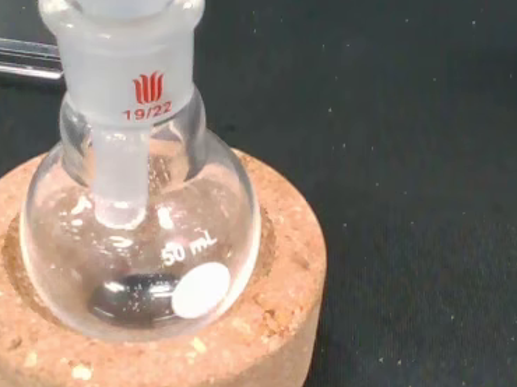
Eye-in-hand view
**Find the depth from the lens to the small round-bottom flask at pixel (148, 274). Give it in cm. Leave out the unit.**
16.2

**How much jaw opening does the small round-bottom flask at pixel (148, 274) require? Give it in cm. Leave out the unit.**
4.7

